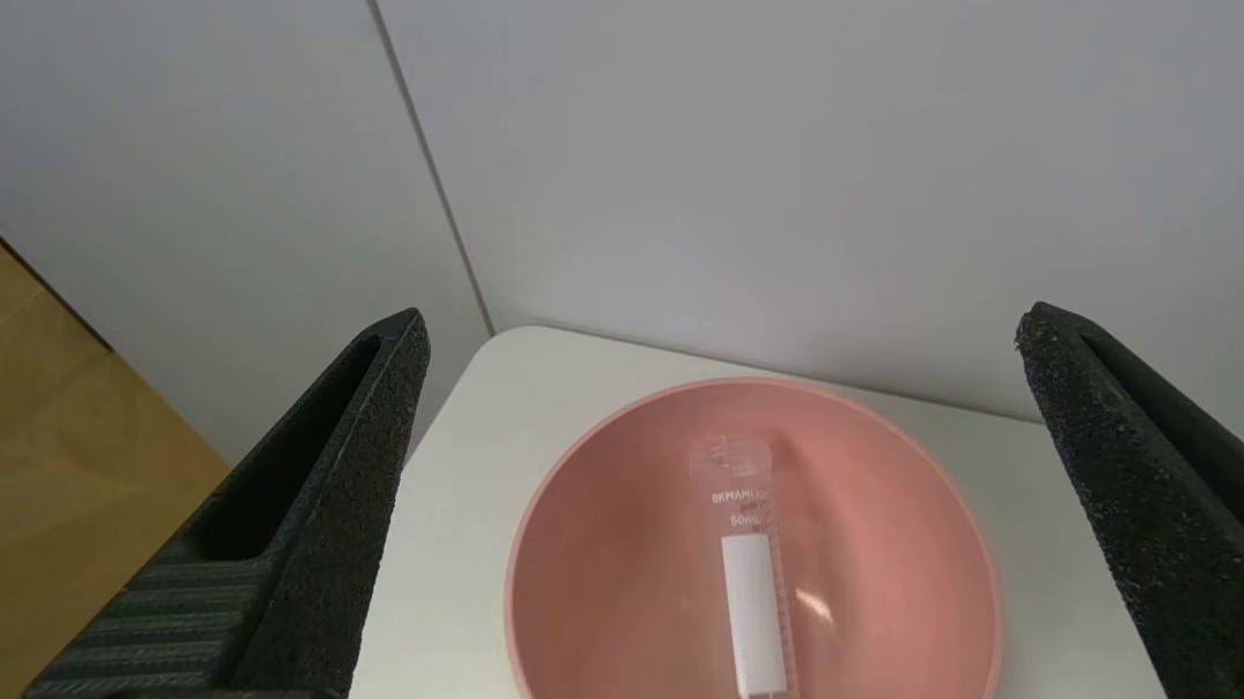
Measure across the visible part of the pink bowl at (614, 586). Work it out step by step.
Physical size: about 14.8 cm
Edges: (509, 566), (992, 563)
Size in pixels = sqrt((992 - 509)^2 + (566 - 563)^2) = 483 px
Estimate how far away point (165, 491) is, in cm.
129.6
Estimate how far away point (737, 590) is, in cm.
24.9
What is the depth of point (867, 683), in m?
0.254
